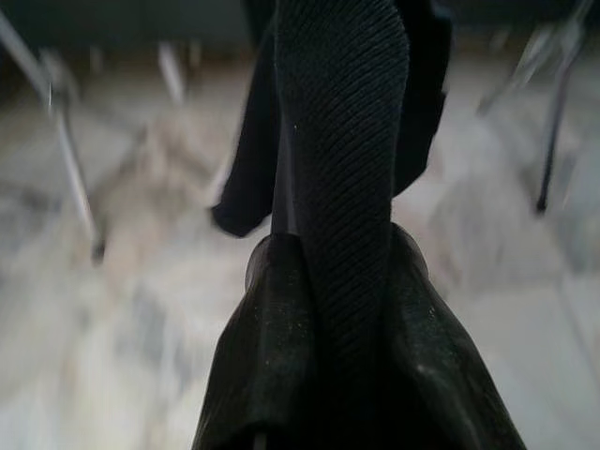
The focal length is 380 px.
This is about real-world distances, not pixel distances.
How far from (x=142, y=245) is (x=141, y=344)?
244 millimetres

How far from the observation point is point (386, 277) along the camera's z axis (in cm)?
6.7

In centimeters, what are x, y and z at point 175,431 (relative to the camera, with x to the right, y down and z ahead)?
(-23.0, 37.7, 68.0)

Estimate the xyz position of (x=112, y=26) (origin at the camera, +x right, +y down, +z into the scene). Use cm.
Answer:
(-49.7, -51.9, 98.2)

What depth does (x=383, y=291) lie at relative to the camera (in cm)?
6.4

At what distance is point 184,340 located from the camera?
77.1cm

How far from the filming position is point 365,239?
61mm

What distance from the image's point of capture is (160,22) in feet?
3.167

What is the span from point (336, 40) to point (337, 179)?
23 millimetres

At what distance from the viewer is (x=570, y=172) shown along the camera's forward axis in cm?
94.5

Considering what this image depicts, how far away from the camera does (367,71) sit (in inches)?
2.39

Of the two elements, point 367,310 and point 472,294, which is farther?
point 472,294

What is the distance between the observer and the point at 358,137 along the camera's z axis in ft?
0.199

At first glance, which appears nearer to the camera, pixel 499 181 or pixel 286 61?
pixel 286 61

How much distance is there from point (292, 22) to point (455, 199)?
939 millimetres

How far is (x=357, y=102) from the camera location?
0.060 metres

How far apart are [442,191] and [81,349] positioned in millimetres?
894

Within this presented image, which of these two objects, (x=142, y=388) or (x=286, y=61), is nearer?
(x=286, y=61)

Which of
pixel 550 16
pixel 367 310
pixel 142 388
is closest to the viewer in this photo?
pixel 367 310

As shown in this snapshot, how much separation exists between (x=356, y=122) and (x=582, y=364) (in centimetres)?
88.1

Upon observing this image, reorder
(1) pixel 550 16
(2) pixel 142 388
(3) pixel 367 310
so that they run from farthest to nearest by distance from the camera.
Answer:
1. (1) pixel 550 16
2. (2) pixel 142 388
3. (3) pixel 367 310

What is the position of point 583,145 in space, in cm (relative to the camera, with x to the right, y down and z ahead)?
(74.6, -20.9, 99.2)

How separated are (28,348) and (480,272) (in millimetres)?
979
